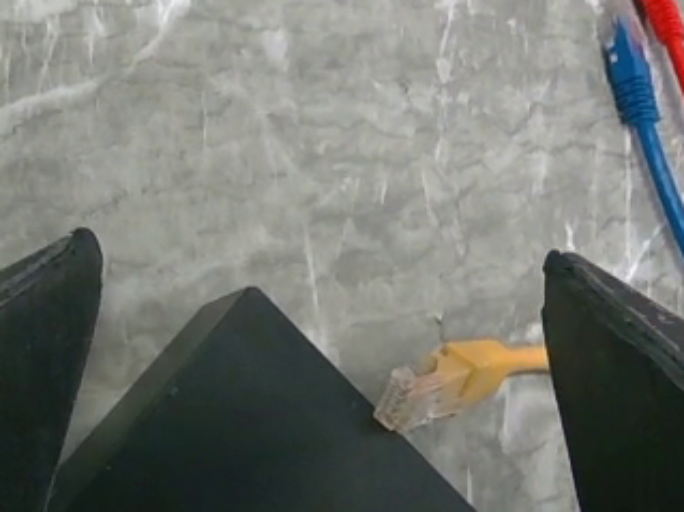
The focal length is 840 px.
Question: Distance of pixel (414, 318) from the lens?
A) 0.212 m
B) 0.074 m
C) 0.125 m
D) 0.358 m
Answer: A

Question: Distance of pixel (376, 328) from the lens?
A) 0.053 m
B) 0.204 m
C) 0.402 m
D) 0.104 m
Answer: B

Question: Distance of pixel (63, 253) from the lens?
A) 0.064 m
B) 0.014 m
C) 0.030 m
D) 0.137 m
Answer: D

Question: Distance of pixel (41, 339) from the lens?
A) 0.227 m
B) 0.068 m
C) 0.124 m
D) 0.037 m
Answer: C

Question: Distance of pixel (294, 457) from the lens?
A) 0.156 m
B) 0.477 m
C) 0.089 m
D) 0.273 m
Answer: A

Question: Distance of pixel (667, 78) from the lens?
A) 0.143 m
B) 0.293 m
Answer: B

